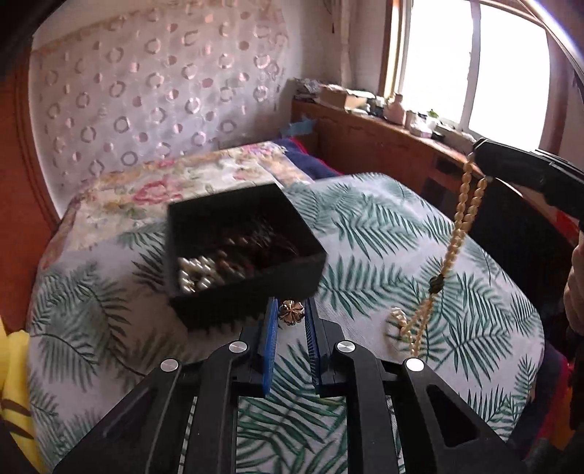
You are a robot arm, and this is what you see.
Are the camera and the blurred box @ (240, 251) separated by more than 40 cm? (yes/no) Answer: no
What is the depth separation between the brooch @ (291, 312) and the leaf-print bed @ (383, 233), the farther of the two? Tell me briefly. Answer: By about 16.3 cm.
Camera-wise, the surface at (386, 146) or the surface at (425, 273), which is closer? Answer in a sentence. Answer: It's the surface at (425, 273).
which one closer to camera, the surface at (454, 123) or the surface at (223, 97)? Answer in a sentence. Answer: It looks like the surface at (454, 123) is nearer.
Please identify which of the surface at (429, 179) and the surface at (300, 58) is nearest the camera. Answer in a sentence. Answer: The surface at (429, 179) is closer to the camera.
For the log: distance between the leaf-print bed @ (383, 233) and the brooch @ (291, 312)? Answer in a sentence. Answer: It comes to 21.5 cm.
